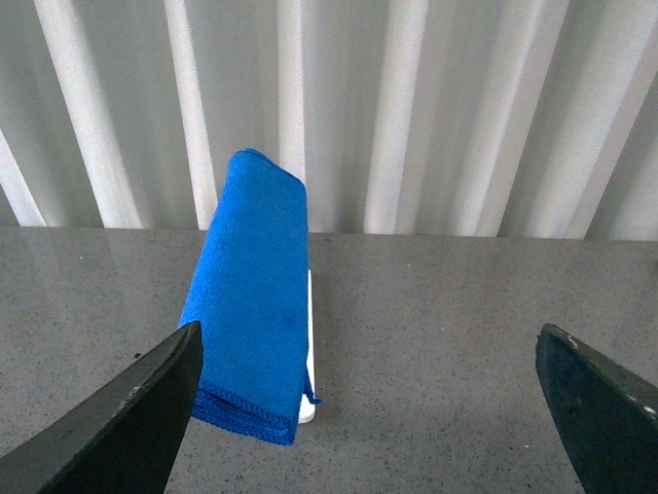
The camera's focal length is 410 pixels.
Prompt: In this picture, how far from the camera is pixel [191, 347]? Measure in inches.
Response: Pixel [191, 347] sits about 3.7 in away.

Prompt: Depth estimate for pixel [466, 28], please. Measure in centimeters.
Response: That's 55.5 cm.

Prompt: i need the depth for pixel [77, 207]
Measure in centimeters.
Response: About 71.1 cm from the camera.

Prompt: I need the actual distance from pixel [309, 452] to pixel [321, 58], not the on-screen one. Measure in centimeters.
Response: About 47.8 cm apart.

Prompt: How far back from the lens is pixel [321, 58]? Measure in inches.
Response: Close to 21.7 in.

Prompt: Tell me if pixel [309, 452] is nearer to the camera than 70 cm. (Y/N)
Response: Y.

